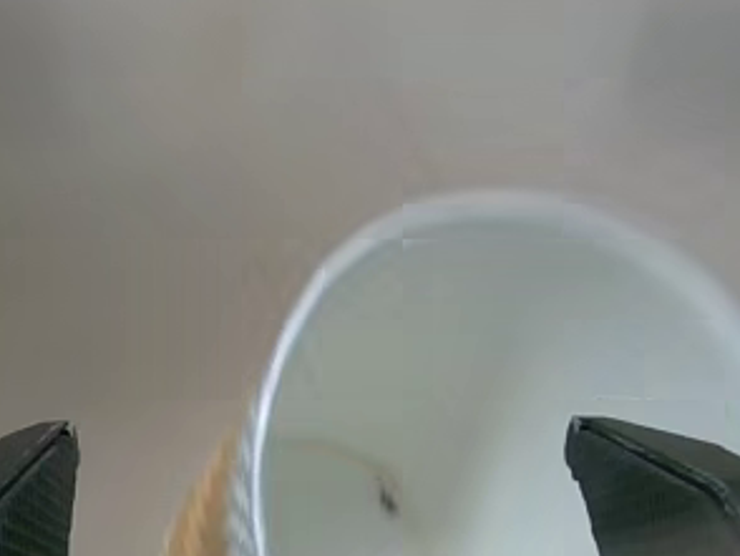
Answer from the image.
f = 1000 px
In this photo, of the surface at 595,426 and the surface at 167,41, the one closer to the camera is the surface at 595,426.
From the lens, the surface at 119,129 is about 8.5 inches away.
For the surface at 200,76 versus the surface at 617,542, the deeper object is the surface at 200,76.
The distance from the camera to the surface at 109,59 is 8.7 inches.
